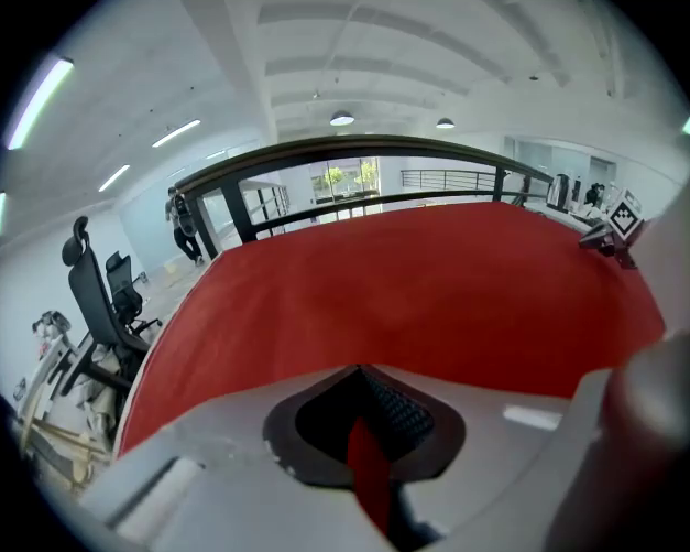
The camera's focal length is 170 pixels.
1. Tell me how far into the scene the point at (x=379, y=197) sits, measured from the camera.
24.4 inches
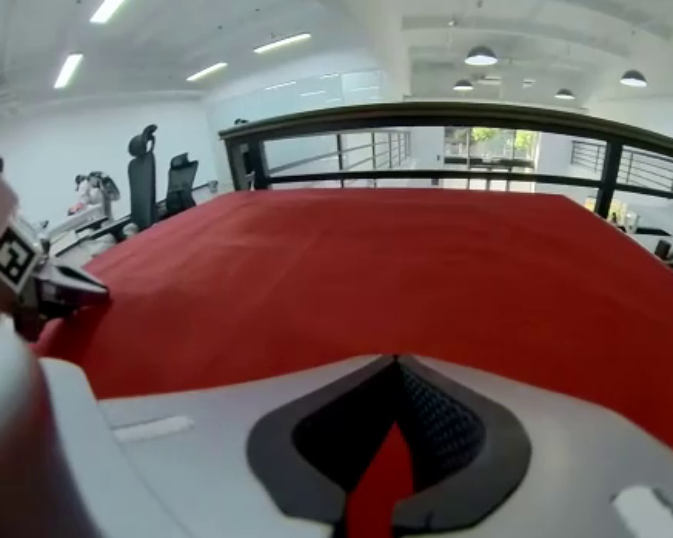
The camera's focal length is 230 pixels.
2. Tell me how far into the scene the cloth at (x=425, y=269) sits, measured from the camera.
11.4 inches
